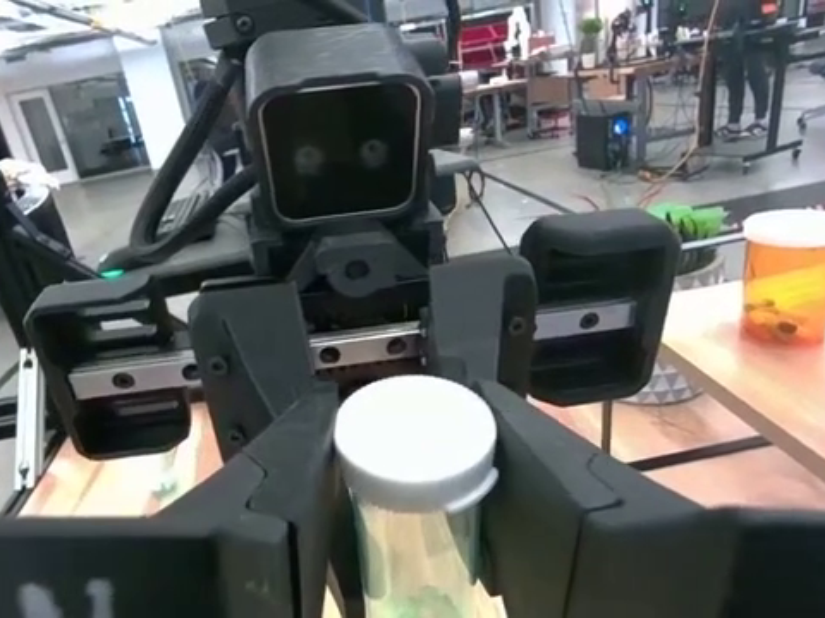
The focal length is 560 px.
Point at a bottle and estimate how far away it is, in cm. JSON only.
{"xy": [413, 421], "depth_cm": 8.9}
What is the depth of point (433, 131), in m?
0.159
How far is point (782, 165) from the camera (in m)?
3.661
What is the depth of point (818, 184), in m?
3.230
